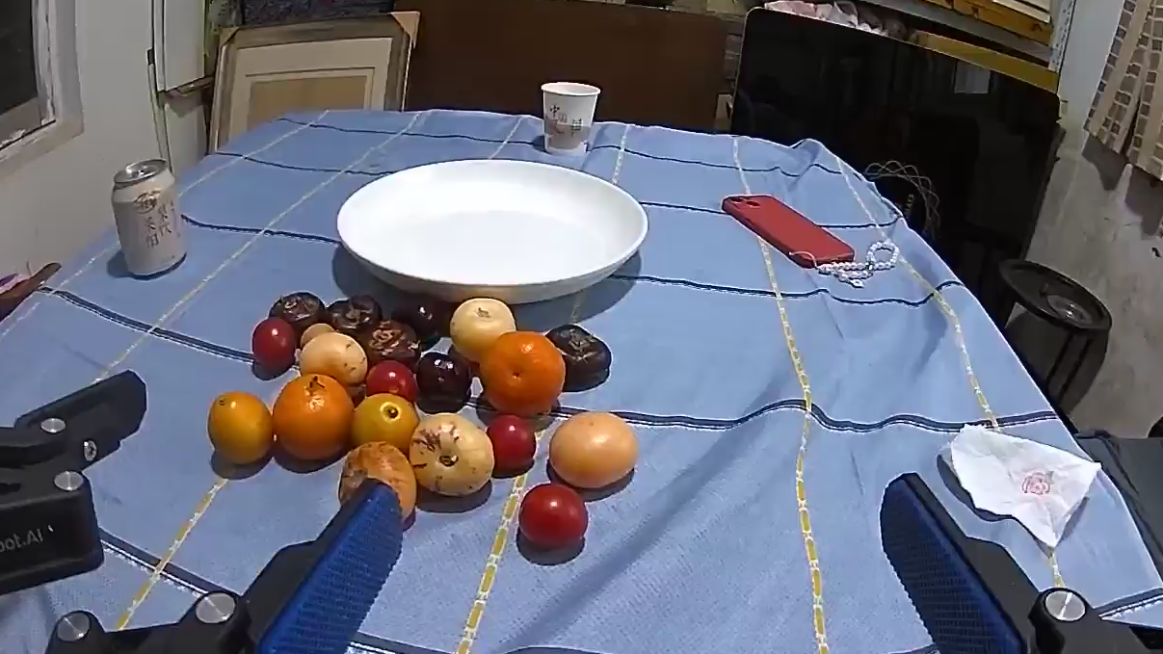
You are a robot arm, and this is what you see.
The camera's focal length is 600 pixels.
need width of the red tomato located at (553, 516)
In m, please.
Something like 0.030 metres.
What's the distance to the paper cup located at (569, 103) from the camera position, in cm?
Estimated at 67.8 centimetres.
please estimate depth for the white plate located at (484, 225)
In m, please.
0.511 metres or so.
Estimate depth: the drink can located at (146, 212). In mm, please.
Approximately 355 millimetres.
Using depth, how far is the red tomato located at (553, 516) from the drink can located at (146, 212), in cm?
Around 42.4 centimetres.
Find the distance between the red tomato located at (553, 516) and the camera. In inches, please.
Around 9.7 inches.
